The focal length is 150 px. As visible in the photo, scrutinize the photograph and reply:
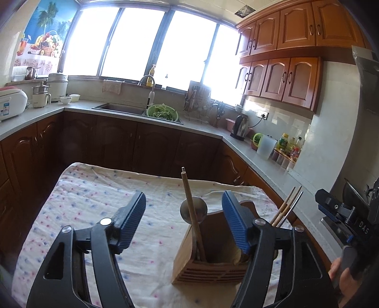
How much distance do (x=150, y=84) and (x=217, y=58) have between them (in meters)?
0.973

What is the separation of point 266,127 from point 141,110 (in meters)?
1.353

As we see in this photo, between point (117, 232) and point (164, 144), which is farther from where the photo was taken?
point (164, 144)

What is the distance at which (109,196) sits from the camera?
0.360 metres

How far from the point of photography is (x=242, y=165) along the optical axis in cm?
90.2

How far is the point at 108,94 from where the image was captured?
1.405 meters

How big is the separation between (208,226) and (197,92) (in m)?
1.434

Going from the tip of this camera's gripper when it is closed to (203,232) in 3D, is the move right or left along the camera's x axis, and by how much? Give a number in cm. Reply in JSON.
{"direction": "right", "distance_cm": 3.3}

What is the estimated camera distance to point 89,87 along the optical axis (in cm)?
133.1

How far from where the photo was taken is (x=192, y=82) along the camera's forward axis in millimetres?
1484

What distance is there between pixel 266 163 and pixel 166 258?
85.7 cm

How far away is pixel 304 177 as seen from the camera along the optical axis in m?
0.687

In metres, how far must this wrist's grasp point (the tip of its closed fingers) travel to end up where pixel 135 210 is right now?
0.050

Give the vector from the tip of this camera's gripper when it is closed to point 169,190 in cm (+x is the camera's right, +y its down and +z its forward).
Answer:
(-4.0, 7.4, 32.0)

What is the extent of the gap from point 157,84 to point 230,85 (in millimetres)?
944

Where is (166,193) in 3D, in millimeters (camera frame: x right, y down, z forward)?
(-48, 117, 437)

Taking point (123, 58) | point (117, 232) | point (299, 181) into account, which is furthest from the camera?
point (123, 58)

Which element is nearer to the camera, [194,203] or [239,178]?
[194,203]

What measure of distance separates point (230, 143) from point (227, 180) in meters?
0.286

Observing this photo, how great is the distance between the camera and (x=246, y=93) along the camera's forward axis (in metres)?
1.369

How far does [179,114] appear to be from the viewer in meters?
1.590

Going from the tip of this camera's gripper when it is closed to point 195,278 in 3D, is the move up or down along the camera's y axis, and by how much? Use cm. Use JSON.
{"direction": "down", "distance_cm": 16.6}

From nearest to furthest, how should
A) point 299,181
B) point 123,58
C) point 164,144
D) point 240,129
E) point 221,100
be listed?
1. point 299,181
2. point 164,144
3. point 240,129
4. point 123,58
5. point 221,100

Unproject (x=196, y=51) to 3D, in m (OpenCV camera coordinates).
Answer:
(0.176, -1.331, 1.526)

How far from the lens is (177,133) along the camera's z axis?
1.169 meters

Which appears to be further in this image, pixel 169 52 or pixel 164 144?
pixel 169 52

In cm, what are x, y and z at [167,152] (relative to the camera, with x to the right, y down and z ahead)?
(-12.3, -2.6, 122.5)
